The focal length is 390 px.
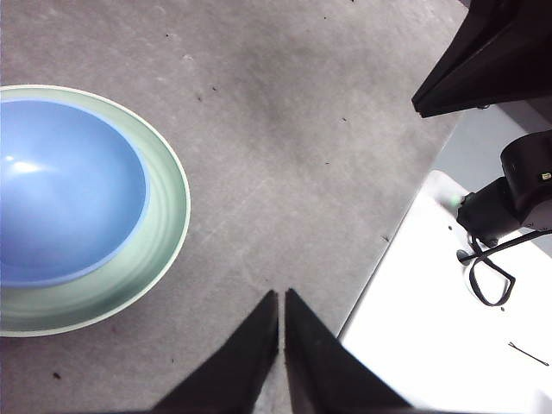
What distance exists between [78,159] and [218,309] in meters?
0.17

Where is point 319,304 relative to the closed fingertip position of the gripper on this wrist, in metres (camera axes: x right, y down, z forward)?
(0.033, 0.059, 0.237)

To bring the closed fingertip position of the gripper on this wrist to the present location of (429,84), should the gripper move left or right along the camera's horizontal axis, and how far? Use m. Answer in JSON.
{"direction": "right", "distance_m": 0.081}

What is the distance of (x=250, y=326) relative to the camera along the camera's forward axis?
96mm

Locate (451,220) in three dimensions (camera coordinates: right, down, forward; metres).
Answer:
(0.208, 0.016, 0.485)

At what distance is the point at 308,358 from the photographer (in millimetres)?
81

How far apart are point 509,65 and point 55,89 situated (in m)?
0.30

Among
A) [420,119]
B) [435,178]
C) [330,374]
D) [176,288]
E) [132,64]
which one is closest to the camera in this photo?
[330,374]

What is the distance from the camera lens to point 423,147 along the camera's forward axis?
532 mm

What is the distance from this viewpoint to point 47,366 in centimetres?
25.9

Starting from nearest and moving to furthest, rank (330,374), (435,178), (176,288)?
(330,374) < (176,288) < (435,178)

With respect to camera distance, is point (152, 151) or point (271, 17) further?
point (271, 17)

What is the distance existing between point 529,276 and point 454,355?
0.18 meters

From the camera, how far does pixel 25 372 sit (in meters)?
0.25

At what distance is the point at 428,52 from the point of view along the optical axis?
65.7cm

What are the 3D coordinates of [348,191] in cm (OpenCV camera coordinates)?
(7.5, -1.9, 44.0)

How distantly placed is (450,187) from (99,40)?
44.3cm

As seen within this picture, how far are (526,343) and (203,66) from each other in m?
0.47

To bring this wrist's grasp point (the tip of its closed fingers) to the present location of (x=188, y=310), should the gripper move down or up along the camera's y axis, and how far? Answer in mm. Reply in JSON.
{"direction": "down", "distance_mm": 52}

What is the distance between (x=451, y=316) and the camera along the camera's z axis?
0.41 metres

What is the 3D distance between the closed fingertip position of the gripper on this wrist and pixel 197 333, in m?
0.21

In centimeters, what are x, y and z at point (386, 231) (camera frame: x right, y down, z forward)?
(11.6, 2.7, 43.4)

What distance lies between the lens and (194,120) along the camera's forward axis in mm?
395

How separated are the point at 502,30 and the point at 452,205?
0.34 m

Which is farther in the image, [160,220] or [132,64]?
[132,64]

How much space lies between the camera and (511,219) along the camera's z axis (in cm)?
42.1

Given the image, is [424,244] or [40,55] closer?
[40,55]
